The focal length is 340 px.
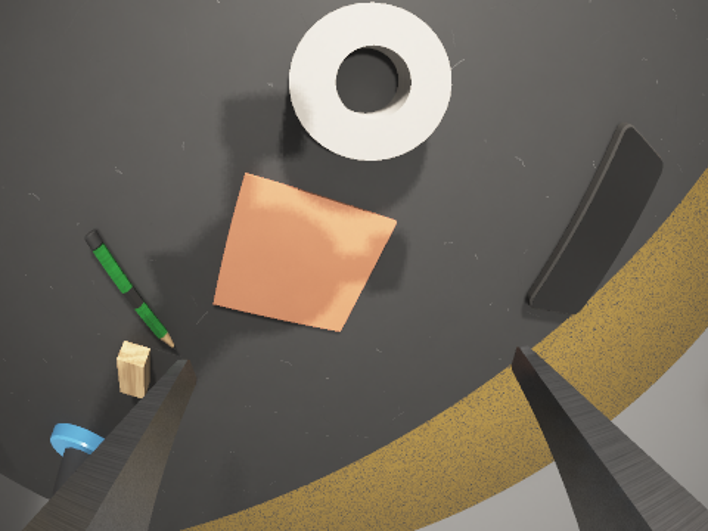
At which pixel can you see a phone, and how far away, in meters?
(599,224), 0.202 meters

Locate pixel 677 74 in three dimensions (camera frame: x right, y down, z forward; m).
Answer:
(0.256, -0.152, 0.147)

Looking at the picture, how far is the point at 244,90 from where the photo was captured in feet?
0.438

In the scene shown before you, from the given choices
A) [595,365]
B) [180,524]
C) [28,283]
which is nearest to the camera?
[28,283]

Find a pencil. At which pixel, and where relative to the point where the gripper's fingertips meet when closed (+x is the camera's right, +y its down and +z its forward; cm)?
[127, 286], offset (-13.4, -1.8, 7.3)

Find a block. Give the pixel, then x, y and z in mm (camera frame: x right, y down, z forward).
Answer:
(133, 369), at (-152, 71, 191)

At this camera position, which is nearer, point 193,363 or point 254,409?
point 193,363

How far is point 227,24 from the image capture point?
0.376 feet

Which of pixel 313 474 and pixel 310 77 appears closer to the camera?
pixel 310 77

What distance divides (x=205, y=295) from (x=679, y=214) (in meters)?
2.212

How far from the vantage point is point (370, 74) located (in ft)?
0.456

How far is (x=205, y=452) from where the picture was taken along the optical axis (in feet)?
0.964

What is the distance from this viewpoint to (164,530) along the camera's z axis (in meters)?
0.495

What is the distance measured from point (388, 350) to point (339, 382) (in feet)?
0.160

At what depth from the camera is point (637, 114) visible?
16.5cm

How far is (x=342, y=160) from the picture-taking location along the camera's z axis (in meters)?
0.160

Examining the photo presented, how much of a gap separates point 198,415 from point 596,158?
1.220 feet

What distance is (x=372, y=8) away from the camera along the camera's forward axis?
0.107 m

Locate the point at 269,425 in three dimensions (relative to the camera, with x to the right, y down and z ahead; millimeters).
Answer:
(-77, 145, 276)

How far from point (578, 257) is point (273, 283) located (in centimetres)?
21.8

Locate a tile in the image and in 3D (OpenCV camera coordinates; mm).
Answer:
(298, 254), at (-30, -6, 183)
